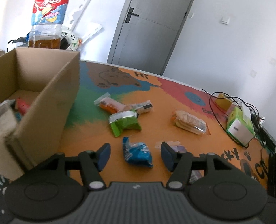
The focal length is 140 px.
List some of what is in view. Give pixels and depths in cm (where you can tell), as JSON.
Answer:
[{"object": "green tissue box", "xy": [239, 126], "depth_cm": 33.3}, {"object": "colourful tabletop", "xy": [174, 94], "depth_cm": 44.9}, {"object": "clear cracker packet", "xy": [190, 122]}, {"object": "small biscuit pack", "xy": [143, 107], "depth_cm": 28.4}, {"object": "orange-pink packet", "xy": [110, 104], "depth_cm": 25.6}, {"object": "green packet", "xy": [125, 124], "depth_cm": 22.5}]

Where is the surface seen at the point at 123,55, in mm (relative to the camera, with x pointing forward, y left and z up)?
(1810, 209, 822)

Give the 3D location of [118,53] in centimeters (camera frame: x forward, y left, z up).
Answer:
(178.2, 27.1, 83.8)

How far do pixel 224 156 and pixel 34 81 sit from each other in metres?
0.464

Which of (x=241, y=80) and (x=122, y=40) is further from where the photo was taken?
(x=122, y=40)

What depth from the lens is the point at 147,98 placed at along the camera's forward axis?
36.1 centimetres

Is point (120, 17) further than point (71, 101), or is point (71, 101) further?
point (120, 17)

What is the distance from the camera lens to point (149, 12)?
4.780ft

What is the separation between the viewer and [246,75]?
0.730 metres

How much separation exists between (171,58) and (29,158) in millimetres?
2060

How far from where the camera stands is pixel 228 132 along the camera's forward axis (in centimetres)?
36.3

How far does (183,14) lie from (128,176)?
83.53 inches

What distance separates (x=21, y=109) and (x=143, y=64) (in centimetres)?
198.7

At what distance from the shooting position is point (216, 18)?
983mm

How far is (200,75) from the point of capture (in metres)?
1.249

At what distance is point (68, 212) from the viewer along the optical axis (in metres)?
0.037

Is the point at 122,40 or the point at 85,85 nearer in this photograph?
the point at 85,85

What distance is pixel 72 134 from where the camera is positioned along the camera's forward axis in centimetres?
19.4
